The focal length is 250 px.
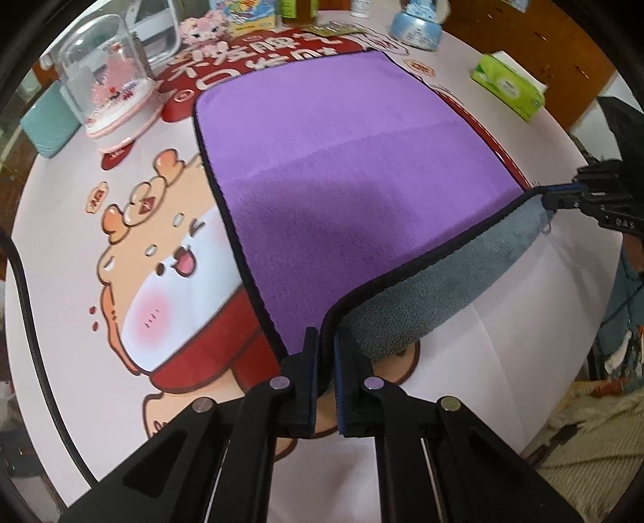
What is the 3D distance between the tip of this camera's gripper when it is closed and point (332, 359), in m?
0.019

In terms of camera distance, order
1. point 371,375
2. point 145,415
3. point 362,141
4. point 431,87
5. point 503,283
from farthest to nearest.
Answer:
point 431,87
point 362,141
point 503,283
point 145,415
point 371,375

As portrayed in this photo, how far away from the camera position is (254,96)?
20.9 cm

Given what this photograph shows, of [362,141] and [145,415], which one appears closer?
[145,415]

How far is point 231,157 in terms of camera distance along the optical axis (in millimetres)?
181

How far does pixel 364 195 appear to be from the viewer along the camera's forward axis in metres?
0.176

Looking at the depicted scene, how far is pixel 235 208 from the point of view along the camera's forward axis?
0.167m

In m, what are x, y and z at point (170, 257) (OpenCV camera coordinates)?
(-0.110, -0.011, 0.158)

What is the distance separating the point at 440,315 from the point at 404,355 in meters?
0.034

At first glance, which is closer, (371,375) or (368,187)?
(371,375)

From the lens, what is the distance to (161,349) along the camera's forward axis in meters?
0.139

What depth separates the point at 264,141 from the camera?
0.188m

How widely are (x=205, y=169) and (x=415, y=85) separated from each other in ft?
0.906

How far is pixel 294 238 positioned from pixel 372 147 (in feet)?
0.359

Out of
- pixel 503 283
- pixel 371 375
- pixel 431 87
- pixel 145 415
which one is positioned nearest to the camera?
pixel 371 375

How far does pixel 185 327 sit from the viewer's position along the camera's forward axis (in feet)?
0.474

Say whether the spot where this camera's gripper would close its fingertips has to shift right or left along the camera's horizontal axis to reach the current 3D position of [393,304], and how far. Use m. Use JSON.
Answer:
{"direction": "right", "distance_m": 0.041}

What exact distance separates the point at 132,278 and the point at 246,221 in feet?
0.338

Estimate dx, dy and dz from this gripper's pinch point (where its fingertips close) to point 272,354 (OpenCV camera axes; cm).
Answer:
(-2.9, 1.5, 1.3)

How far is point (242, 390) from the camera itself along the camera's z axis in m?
0.136

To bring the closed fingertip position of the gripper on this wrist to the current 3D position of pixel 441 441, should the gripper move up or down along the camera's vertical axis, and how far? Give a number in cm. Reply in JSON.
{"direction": "down", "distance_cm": 1.8}

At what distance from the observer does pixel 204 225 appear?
16.6 cm

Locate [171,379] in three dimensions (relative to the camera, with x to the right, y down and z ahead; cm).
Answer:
(-10.0, 7.2, 13.3)

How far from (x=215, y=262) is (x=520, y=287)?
248 mm

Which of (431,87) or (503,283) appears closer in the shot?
(503,283)

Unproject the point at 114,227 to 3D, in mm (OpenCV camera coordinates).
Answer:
(-186, -41, 163)

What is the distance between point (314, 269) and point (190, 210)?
108 mm
